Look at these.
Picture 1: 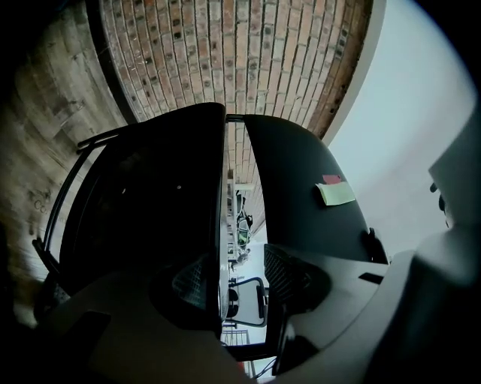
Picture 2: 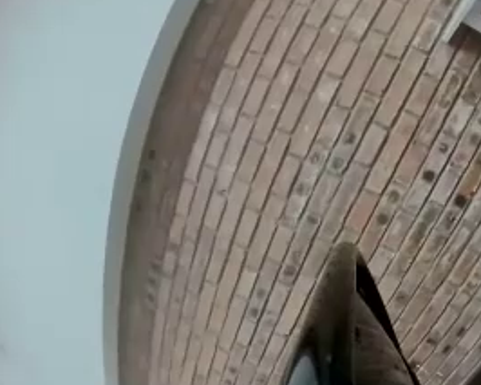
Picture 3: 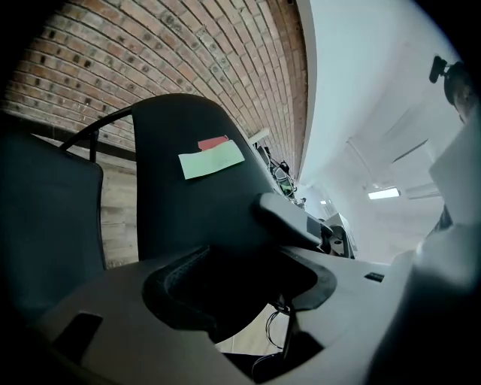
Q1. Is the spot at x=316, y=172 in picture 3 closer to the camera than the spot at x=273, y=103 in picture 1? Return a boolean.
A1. False

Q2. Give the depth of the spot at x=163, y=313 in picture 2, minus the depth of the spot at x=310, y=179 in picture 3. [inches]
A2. -101.6in

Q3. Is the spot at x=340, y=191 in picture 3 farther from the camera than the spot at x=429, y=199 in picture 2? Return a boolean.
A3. True

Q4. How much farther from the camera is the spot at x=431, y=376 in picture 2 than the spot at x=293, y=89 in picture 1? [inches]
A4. 4.6in

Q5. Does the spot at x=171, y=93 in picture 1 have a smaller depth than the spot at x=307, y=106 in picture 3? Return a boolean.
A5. True

